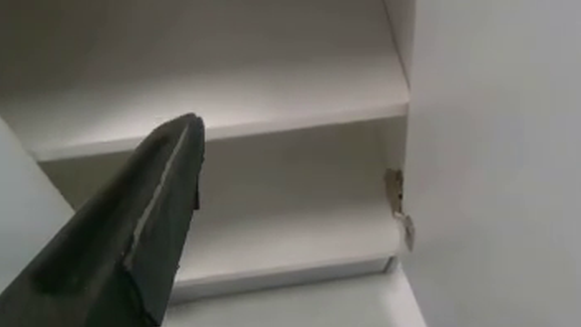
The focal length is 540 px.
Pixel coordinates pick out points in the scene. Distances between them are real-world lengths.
range the spot at (x=78, y=9) to the spot at (x=312, y=197) = 38.7 cm
the spot at (x=312, y=197) range from camera = 79.2 cm
range to the spot at (x=309, y=213) = 77.8 cm
point-to-point distance the spot at (x=317, y=20)–the spot at (x=309, y=213) = 28.5 cm
the spot at (x=271, y=43) to the spot at (x=570, y=55) depth separation = 35.4 cm
the spot at (x=358, y=18) depth value = 61.3 cm
the spot at (x=78, y=9) depth value = 67.2 cm
